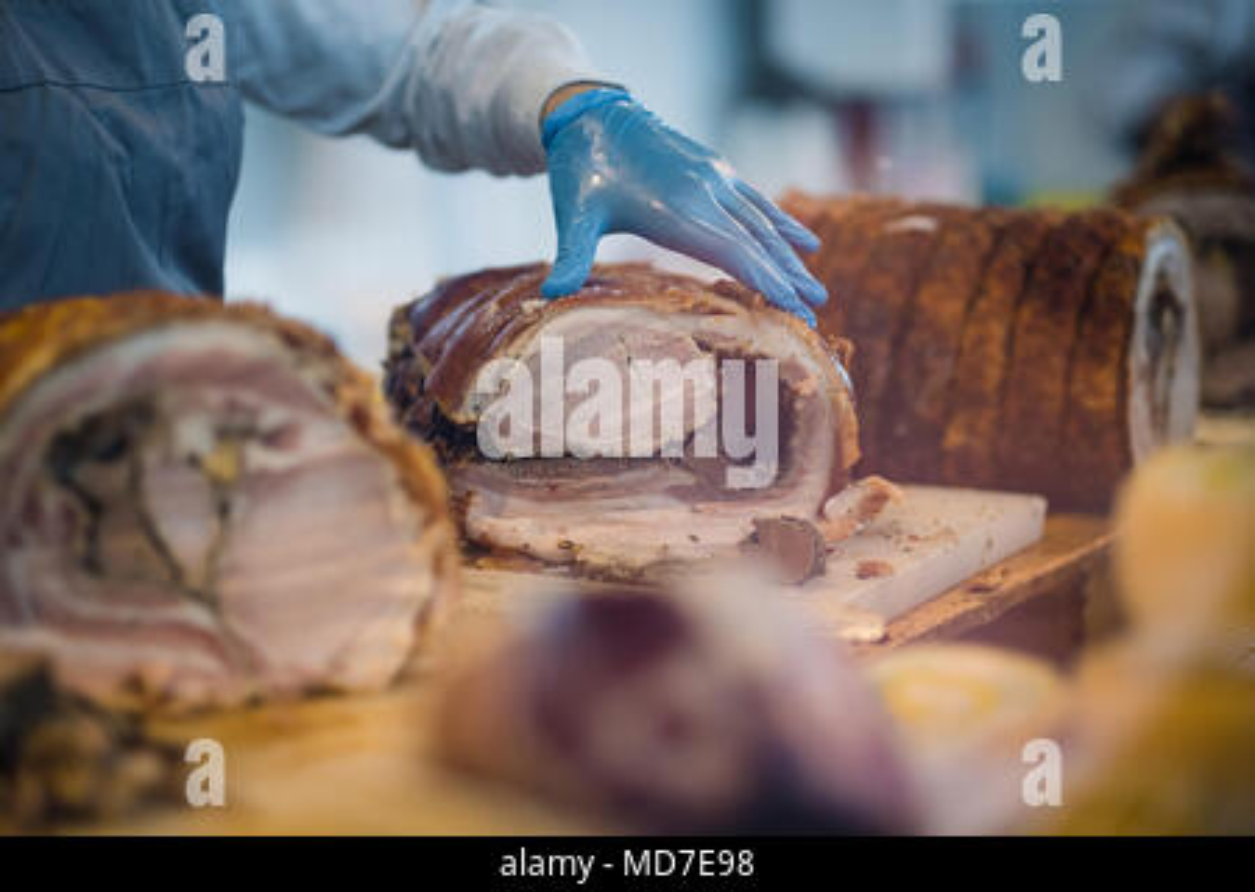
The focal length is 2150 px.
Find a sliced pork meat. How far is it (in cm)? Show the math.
Location: (637, 450)
Endpoints: (386, 383), (854, 444)
Size in pixels = √((854 − 386)² + (444 − 383)²) = 472 px
Physical size ≈ 28.1 cm
Depth = focal length × physical size ÷ size in pixels = 2150 × 28.1 ÷ 472 = 128.0 cm
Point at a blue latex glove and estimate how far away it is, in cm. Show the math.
Location: (665, 202)
Endpoints: (545, 140), (826, 294)
Size in pixels = √((826 − 545)² + (294 − 140)²) = 320 px
Physical size ≈ 18.0 cm
Depth = focal length × physical size ÷ size in pixels = 2150 × 18.0 ÷ 320 = 120.9 cm
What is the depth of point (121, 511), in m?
0.95
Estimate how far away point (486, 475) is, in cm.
131.6
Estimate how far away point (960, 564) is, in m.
1.36
